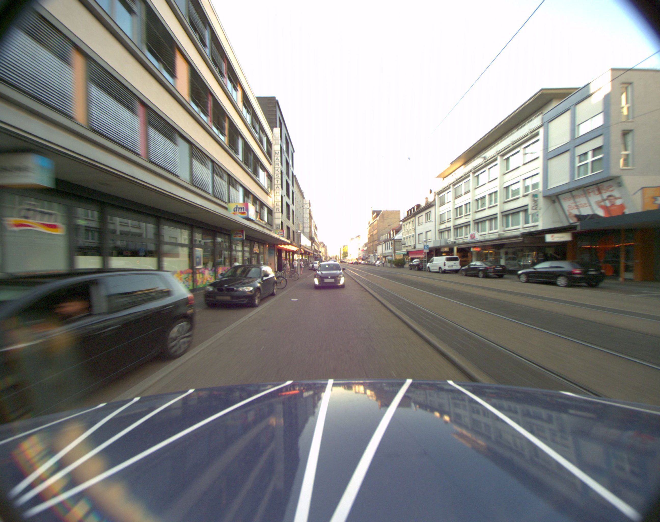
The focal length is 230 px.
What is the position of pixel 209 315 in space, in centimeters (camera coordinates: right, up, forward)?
(-380, -162, 723)

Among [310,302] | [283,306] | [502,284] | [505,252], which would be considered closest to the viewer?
[283,306]

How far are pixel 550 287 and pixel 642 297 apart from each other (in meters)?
3.58

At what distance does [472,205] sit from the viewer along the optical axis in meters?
27.2

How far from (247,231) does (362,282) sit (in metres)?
8.20

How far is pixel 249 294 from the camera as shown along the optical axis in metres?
7.55

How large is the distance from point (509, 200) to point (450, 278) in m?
10.7

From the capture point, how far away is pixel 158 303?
3648 millimetres

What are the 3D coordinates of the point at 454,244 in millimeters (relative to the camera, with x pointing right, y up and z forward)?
(15263, 2305, 28660)

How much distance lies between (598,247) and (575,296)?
10756mm

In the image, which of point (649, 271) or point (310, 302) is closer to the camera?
point (310, 302)

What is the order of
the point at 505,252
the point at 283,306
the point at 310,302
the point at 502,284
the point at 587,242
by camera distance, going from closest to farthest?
the point at 283,306
the point at 310,302
the point at 502,284
the point at 587,242
the point at 505,252

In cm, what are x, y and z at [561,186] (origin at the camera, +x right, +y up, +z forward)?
(1648, 552, 1663)

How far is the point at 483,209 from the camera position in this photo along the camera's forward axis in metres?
25.9

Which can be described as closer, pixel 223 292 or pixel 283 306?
pixel 223 292

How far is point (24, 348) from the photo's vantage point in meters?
2.32

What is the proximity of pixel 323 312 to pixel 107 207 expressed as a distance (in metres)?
6.92

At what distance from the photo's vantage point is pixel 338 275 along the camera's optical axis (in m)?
13.3

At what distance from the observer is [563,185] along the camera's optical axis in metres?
16.5

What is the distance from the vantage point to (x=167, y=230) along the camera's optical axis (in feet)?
32.2

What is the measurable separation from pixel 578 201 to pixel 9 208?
2706 cm

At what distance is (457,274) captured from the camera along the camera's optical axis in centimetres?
2416
